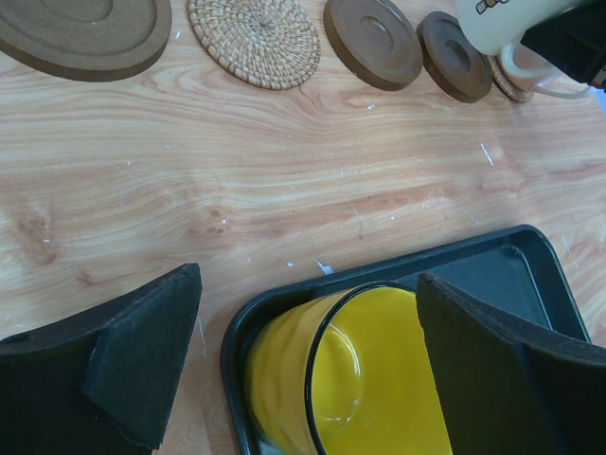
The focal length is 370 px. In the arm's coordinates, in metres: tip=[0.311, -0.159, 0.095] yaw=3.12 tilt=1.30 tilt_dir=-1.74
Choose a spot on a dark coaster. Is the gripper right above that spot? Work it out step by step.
Dark coaster: at (373, 38)
Where the gripper would land: (254, 302)
Offset right in the picture ≈ 0.097 m
Offset up in the picture ≈ 0.258 m
Picture right, in the arm's axes = (cos(yaw), sin(yaw)) = (cos(3.12), sin(3.12)) = (-1.000, 0.022)
Picture up, in the arm's axes = (-sin(yaw), cos(yaw)) = (-0.022, -1.000)
Move = offset right * picture right + offset up * picture up = 0.097 * (-1.000, 0.022) + 0.258 * (-0.022, -1.000) = (-0.103, -0.256) m
Goal = tip + move = (0.311, -0.159) + (-0.103, -0.256) = (0.208, -0.415) m
Distance to move = sqrt((-0.103)^2 + (-0.256)^2) = 0.276 m
Lined up (within 0.02 m)? 0.276 >= 0.02, so no
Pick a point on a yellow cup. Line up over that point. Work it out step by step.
Yellow cup: at (339, 378)
Where the gripper would land: (254, 302)
Offset right in the picture ≈ 0.066 m
Offset up in the picture ≈ -0.038 m
Picture right, in the arm's axes = (cos(yaw), sin(yaw)) = (cos(3.12), sin(3.12)) = (-1.000, 0.022)
Picture up, in the arm's axes = (-sin(yaw), cos(yaw)) = (-0.022, -1.000)
Move = offset right * picture right + offset up * picture up = 0.066 * (-1.000, 0.022) + (-0.038) * (-0.022, -1.000) = (-0.065, 0.039) m
Goal = tip + move = (0.311, -0.159) + (-0.065, 0.039) = (0.246, -0.120) m
Distance to move = sqrt((-0.065)^2 + 0.039^2) = 0.076 m
Lined up already (within 0.02 m)? 0.076 >= 0.02, so no
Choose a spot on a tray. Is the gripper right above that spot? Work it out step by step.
Tray: at (507, 267)
Where the gripper would land: (254, 302)
Offset right in the picture ≈ 0.262 m
Offset up in the picture ≈ 0.067 m
Picture right, in the arm's axes = (cos(yaw), sin(yaw)) = (cos(3.12), sin(3.12)) = (-1.000, 0.022)
Picture up, in the arm's axes = (-sin(yaw), cos(yaw)) = (-0.022, -1.000)
Move = offset right * picture right + offset up * picture up = 0.262 * (-1.000, 0.022) + 0.067 * (-0.022, -1.000) = (-0.263, -0.061) m
Goal = tip + move = (0.311, -0.159) + (-0.263, -0.061) = (0.048, -0.220) m
Distance to move = sqrt((-0.263)^2 + (-0.061)^2) = 0.270 m
Lined up (within 0.02 m)? 0.270 >= 0.02, so no
